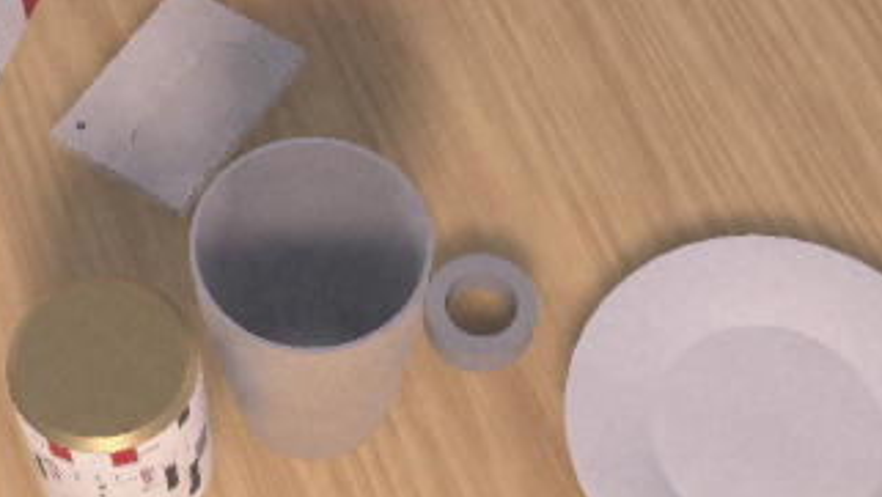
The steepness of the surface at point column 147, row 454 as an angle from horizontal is 89°.
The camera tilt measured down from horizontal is 62°.
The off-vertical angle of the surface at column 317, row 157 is 2°.
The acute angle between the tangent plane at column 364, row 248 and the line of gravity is 5°.
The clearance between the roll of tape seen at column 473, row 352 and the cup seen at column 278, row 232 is 1.9 cm.
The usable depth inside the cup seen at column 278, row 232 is 13.6 cm.
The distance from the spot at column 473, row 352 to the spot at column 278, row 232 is 10.5 cm.
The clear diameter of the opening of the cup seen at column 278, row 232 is 8.7 cm.
